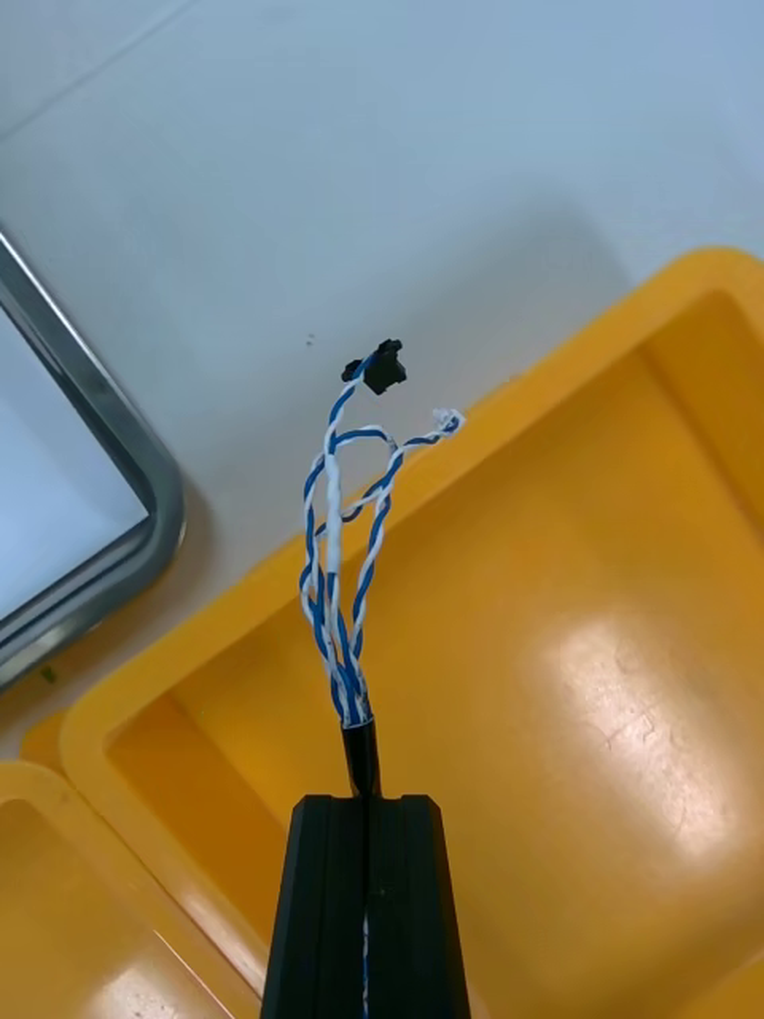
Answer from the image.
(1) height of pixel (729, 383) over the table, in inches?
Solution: 1.4 inches.
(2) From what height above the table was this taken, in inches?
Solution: 11.1 inches.
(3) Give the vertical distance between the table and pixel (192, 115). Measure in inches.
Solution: 0.0 inches.
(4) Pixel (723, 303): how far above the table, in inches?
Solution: 2.4 inches.
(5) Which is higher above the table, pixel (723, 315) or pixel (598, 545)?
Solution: Pixel (723, 315).
